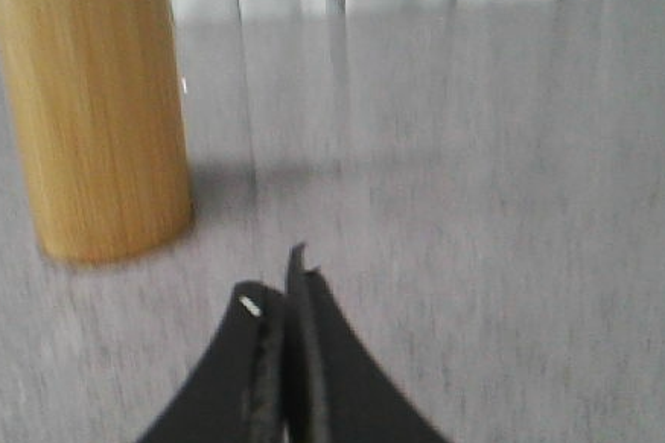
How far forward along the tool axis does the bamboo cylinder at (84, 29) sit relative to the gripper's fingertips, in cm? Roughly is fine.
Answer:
21
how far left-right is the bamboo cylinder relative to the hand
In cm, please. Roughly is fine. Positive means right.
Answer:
-8
